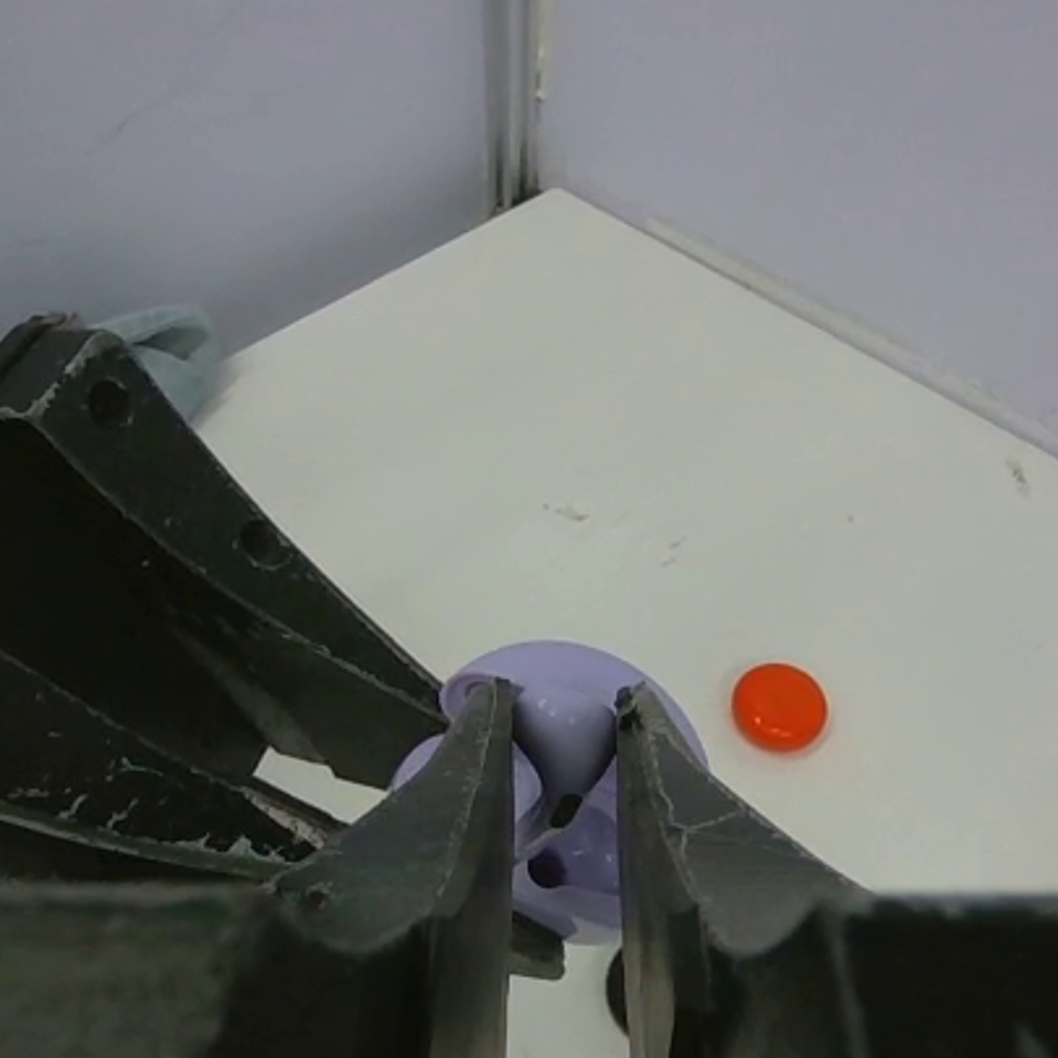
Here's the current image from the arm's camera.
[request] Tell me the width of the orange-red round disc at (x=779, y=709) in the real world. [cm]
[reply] 4.8 centimetres.
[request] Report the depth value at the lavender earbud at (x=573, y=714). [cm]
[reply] 15.6 centimetres.
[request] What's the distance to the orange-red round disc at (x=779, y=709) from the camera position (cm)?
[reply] 51.8 centimetres.
